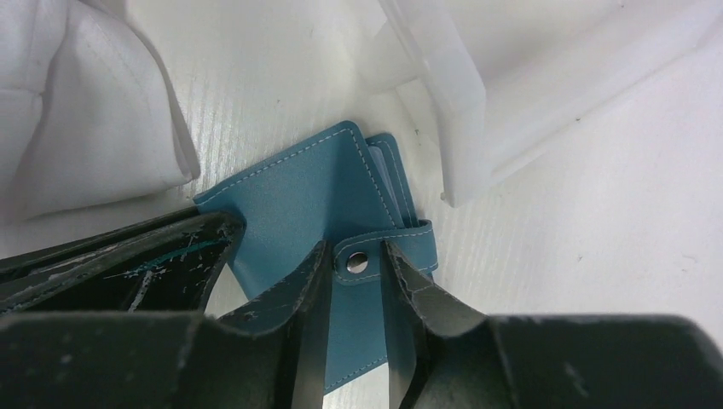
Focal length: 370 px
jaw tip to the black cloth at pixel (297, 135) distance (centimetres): Not in the image
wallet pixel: (298, 196)
